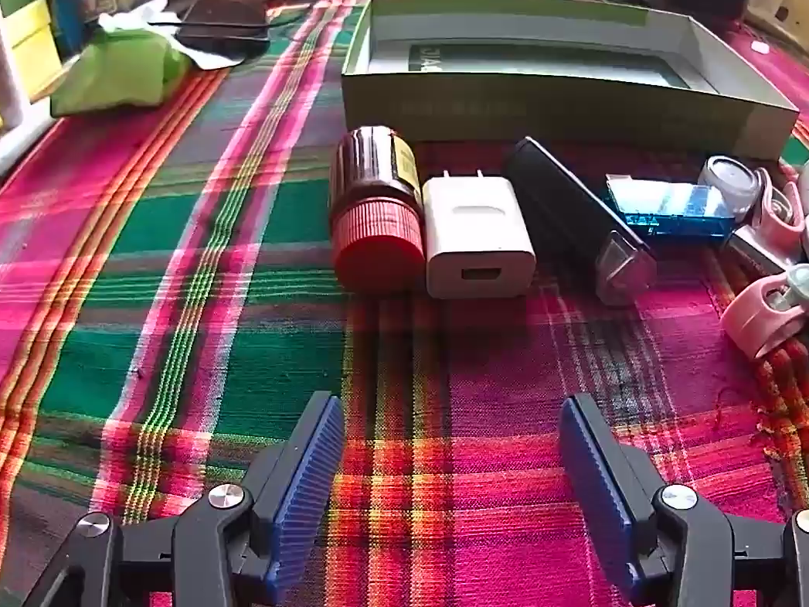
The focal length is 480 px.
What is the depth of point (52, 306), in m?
0.145
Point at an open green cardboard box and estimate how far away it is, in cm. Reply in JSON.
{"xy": [569, 104], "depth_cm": 19.7}
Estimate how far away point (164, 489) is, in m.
0.104
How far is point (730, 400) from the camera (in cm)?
12.5
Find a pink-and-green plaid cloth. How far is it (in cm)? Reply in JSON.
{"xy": [66, 259], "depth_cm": 16.3}
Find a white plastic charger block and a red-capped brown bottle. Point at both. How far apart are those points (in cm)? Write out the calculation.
White plastic charger block: at (477, 236), depth ≈ 14.2 cm
Red-capped brown bottle: at (375, 213), depth ≈ 13.6 cm
Offset across the image ≈ 3.1 cm
Depth offset = 14.2 − 13.6 = 0.6 cm
Total distance = √(offset across the image² + depth offset²) = √(3.1² + 0.6²) = 3.2 cm
